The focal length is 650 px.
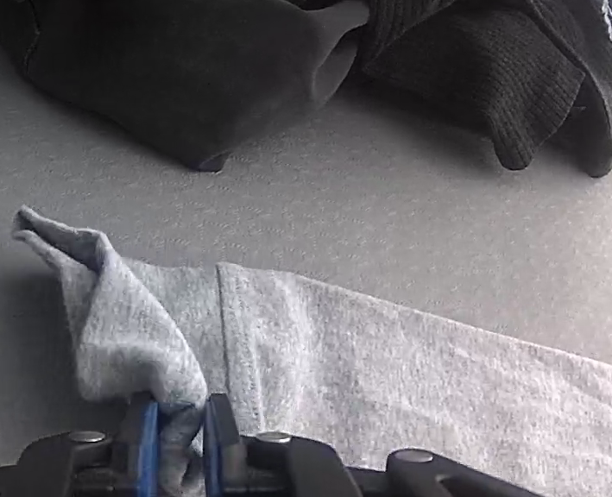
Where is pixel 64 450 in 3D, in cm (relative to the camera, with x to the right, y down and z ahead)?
(-3.7, 3.2, 9.2)

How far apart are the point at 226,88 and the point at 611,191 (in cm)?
27.6

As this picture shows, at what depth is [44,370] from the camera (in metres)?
0.19

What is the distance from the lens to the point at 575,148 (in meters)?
0.40

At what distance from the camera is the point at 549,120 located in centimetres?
34.8

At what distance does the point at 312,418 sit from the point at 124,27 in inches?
7.08

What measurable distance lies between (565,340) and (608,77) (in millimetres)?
202

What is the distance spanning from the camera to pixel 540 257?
1.030 feet

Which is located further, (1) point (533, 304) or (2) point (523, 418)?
(1) point (533, 304)

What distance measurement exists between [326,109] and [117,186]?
0.445 feet

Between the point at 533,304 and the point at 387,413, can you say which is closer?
the point at 387,413

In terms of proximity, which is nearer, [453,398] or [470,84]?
[453,398]

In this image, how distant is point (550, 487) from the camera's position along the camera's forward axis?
0.22m

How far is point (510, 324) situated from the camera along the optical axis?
0.892ft

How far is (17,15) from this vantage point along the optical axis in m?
0.29

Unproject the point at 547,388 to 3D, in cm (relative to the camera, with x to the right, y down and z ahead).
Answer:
(10.2, 5.7, 25.2)

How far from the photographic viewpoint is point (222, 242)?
253mm

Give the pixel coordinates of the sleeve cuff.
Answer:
(137,337)
